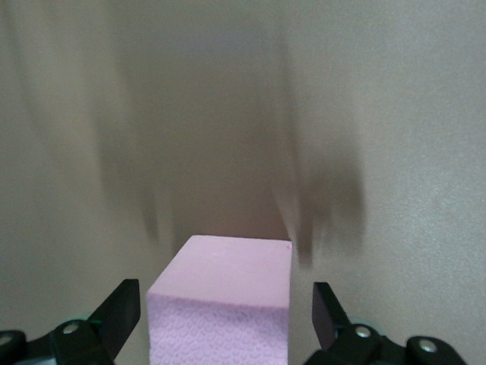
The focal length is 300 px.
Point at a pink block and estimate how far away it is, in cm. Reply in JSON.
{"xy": [218, 300], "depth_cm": 11.4}
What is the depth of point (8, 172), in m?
0.226
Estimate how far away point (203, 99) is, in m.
0.164
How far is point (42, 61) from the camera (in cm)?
19.1
